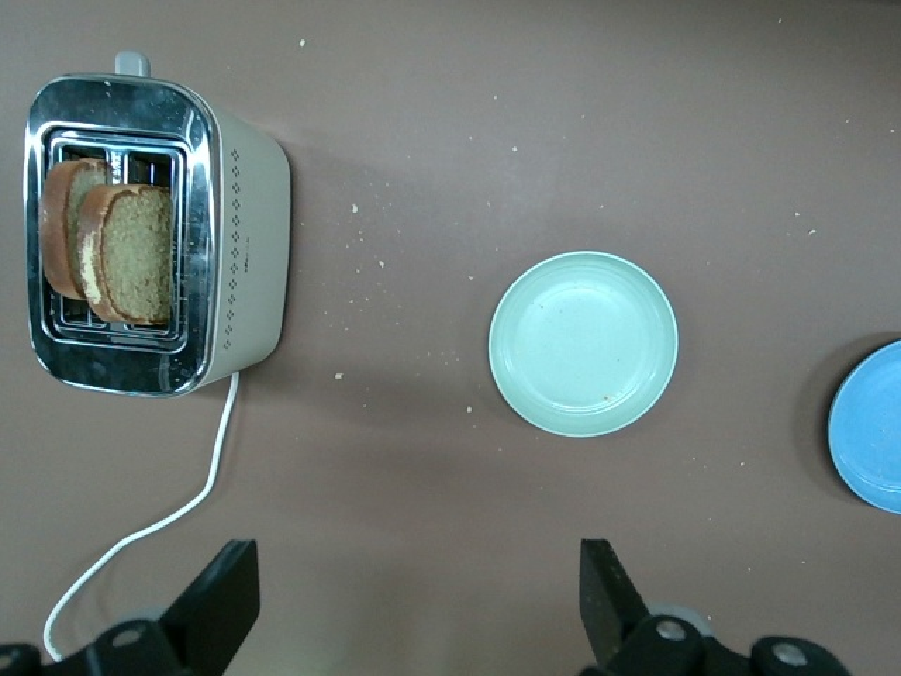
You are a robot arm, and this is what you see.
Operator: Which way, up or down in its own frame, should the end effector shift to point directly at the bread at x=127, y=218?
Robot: up
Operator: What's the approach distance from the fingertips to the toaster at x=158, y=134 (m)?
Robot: 0.261 m
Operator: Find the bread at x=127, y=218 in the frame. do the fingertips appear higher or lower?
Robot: lower
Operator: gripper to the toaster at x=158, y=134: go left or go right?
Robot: left
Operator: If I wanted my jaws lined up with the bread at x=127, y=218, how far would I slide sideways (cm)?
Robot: 23.0 cm to the left
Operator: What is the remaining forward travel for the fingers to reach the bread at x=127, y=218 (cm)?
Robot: 24.3 cm
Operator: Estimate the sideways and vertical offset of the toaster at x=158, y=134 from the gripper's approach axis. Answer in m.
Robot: 0.214 m to the left; 0.198 m up
